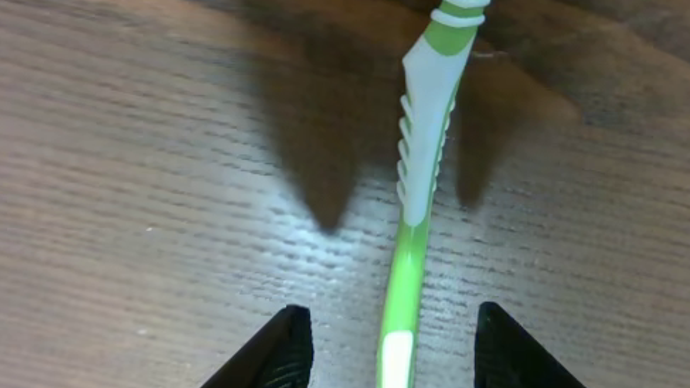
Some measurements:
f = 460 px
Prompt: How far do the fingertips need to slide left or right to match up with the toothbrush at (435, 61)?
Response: right 0.011 m

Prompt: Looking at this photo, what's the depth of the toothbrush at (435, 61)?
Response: about 0.083 m

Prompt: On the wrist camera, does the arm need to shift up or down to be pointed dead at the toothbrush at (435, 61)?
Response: up

